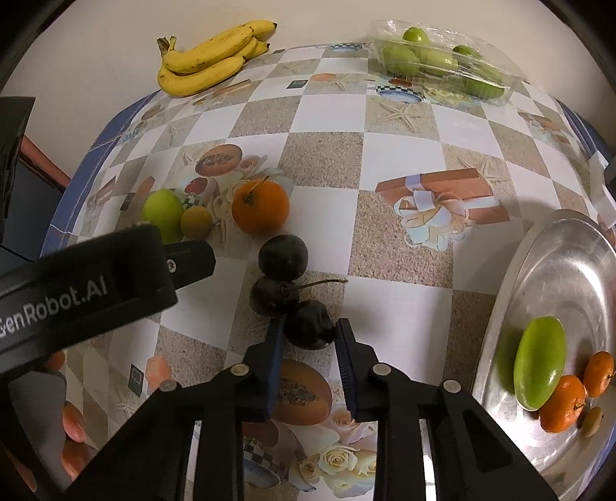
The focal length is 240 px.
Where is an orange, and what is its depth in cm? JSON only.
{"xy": [260, 209], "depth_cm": 13.3}
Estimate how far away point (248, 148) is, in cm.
19.1
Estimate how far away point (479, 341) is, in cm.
10.8
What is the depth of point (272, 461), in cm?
10.8
